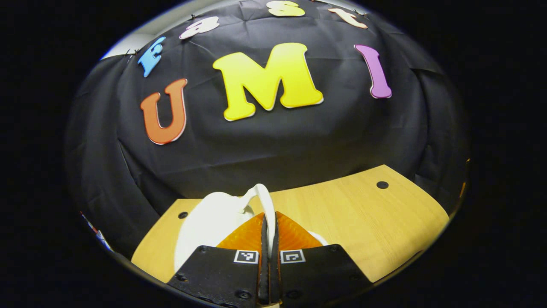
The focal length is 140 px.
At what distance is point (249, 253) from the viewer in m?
0.060

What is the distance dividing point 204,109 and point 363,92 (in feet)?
1.920

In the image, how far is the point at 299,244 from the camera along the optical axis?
0.075 metres

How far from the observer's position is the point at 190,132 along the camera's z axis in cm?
42.5

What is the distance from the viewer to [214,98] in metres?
0.389

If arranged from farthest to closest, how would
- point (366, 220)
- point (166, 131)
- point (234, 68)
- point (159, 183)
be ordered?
point (159, 183), point (166, 131), point (234, 68), point (366, 220)

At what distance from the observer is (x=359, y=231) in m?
0.243

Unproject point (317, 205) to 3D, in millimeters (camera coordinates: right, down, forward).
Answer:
(143, 183, 389)

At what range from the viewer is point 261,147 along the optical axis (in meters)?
0.443

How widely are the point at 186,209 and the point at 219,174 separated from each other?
9.88 inches

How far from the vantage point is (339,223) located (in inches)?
11.70

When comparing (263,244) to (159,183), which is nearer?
(263,244)

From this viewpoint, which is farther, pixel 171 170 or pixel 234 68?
pixel 171 170

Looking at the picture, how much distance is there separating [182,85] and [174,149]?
290mm

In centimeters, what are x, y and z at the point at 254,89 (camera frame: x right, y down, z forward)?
(-5.7, -23.7, 38.1)

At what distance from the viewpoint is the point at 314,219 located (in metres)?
0.339

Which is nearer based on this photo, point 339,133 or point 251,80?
point 251,80

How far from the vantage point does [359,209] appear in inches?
12.51

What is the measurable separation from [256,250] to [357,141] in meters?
0.512

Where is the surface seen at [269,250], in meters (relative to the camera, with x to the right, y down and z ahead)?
(-0.002, 0.076, 0.073)

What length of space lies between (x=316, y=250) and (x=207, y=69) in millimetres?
571

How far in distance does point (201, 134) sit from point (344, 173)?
0.567 meters

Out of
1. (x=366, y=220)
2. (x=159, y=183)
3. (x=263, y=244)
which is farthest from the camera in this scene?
(x=159, y=183)
